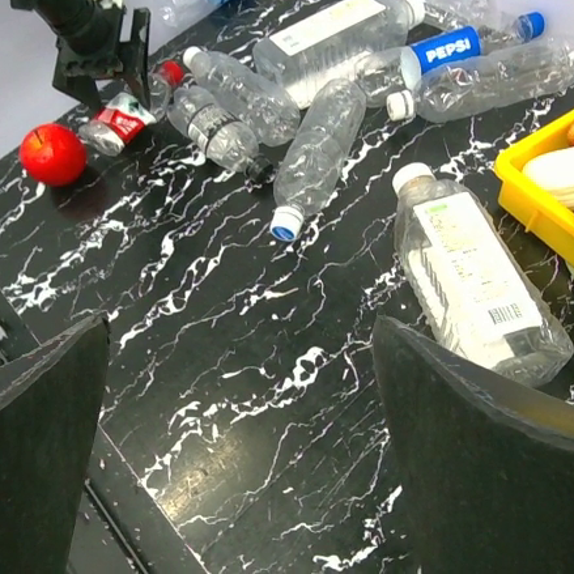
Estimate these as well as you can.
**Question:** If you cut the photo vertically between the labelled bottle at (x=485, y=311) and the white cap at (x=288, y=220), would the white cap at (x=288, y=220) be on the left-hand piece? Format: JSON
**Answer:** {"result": "yes"}

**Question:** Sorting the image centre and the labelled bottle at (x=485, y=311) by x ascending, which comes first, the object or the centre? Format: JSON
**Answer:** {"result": "the centre"}

